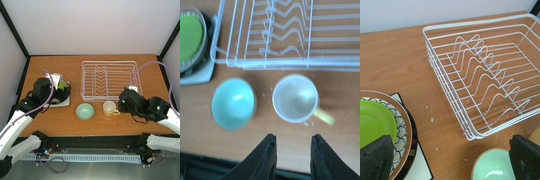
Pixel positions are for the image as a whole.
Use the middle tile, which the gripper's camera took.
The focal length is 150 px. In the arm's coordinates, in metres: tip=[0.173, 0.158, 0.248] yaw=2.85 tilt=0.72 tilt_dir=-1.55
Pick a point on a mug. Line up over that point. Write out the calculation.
Mug: at (296, 98)
Spot straight below the gripper: (323, 124)
Gap right in the picture: about -0.059 m
Gap up in the picture: about 0.060 m
Picture right, in the arm's axes = (cos(yaw), sin(yaw)) = (cos(2.85), sin(2.85)) = (-0.958, 0.287)
Picture up, in the arm's axes = (-sin(yaw), cos(yaw)) = (-0.287, -0.958)
Move = gap right * picture right + gap up * picture up = -0.059 * (-0.958, 0.287) + 0.060 * (-0.287, -0.958) = (0.039, -0.074) m
Target = tip + move = (0.173, 0.158) + (0.039, -0.074) = (0.212, 0.084) m
Length of the move = sqrt(0.039^2 + (-0.074)^2) = 0.084 m
Lined up before the move (within 0.02 m)? 0.084 >= 0.02, so no
